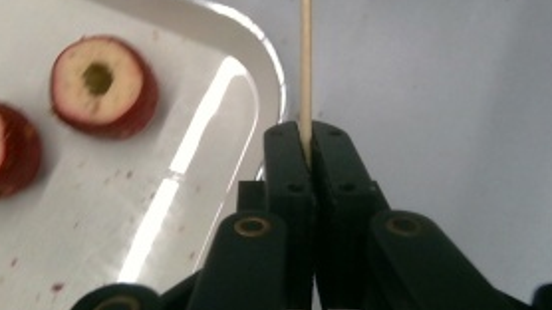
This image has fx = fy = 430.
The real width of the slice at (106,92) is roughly 3 cm.
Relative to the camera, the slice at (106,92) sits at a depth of 12 cm.
